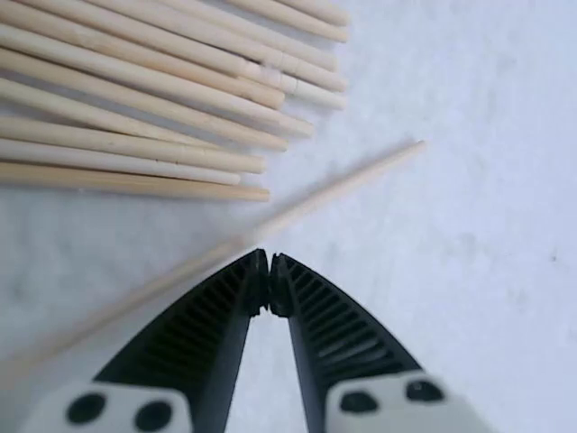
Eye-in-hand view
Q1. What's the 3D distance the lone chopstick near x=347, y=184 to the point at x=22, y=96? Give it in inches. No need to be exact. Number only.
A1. 5

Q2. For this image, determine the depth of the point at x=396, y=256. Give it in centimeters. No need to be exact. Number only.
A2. 20

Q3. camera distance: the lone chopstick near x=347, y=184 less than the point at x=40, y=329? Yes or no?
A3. no

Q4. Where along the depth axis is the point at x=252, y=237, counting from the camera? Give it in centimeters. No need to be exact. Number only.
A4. 17

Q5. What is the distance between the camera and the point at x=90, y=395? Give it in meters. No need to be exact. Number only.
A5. 0.08

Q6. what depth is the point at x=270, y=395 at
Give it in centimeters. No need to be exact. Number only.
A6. 18

